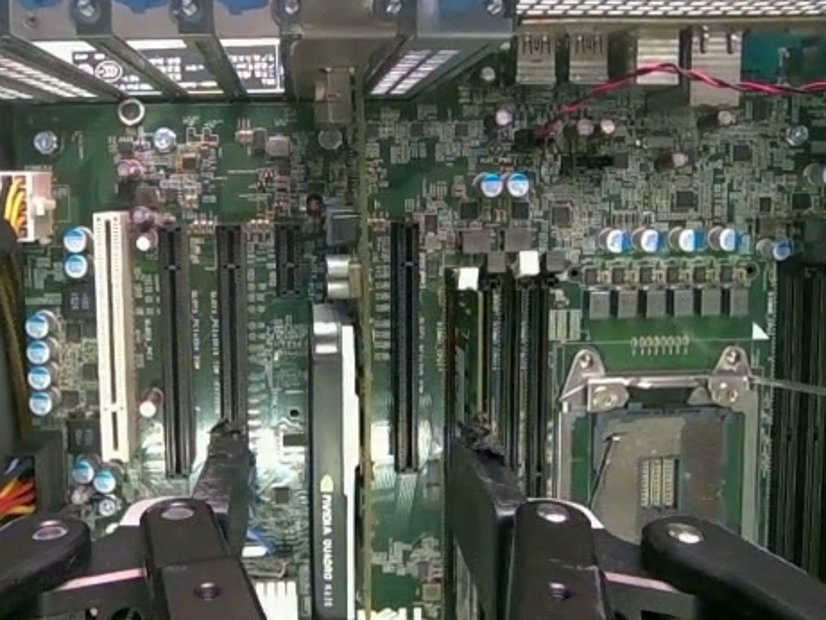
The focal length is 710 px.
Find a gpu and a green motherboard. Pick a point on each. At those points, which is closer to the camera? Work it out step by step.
Gpu: pixel (334, 404), depth: about 18.4 cm
Green motherboard: pixel (640, 180), depth: about 25.5 cm
Depths: 18.4 < 25.5
Answer: gpu
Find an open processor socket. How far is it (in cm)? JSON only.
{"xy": [651, 452], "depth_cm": 26.0}
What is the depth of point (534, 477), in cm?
25.9
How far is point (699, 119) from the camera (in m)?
0.25
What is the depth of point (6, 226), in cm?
21.1
